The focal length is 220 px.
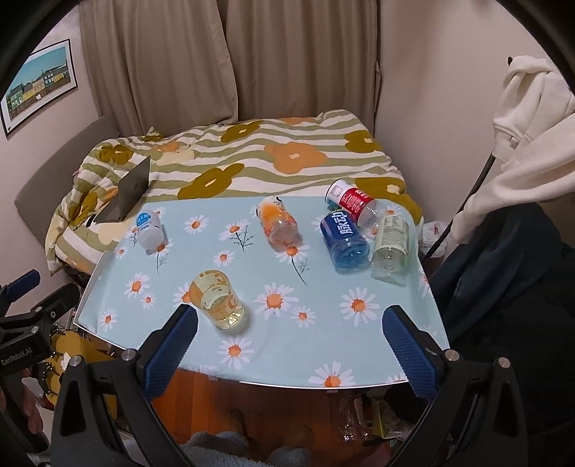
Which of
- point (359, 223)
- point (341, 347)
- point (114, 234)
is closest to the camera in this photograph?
point (341, 347)

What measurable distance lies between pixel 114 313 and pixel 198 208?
1.037ft

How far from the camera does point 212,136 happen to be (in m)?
1.224

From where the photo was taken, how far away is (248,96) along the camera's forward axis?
51.02 inches

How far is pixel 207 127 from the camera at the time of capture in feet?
4.374

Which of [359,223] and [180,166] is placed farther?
[180,166]

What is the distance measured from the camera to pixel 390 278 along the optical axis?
0.357 m

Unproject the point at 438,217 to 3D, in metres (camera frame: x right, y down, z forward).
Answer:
(0.642, -0.117, 0.782)

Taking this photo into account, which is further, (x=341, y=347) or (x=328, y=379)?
(x=341, y=347)

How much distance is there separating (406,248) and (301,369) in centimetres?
25.1

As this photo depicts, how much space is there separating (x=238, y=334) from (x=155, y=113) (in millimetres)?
1891

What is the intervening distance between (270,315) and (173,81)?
5.622ft

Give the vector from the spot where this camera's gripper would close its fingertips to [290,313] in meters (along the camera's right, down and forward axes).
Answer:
(0.002, 0.070, 0.202)

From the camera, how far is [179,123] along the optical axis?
141.5 cm

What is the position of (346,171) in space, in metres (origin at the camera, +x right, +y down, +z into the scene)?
(0.239, -0.303, 0.860)

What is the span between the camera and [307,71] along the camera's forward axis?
1.171 m

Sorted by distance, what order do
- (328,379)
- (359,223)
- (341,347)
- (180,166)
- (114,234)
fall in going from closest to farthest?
(328,379) → (341,347) → (359,223) → (114,234) → (180,166)

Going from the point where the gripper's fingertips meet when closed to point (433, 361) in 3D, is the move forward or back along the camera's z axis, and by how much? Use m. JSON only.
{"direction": "back", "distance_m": 0.068}

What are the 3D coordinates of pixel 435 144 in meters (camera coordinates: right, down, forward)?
(0.632, -0.429, 0.720)

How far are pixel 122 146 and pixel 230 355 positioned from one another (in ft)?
5.038

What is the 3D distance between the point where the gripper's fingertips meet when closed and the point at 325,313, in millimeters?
219

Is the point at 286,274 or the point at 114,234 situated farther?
the point at 114,234

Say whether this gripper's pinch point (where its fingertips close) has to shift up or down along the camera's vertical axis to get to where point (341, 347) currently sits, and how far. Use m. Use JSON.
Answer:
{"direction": "down", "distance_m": 0.112}

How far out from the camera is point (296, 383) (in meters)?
0.259

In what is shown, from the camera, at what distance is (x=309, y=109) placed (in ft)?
4.667

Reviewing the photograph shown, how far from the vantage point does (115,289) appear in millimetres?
362

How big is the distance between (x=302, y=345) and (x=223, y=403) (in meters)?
0.836
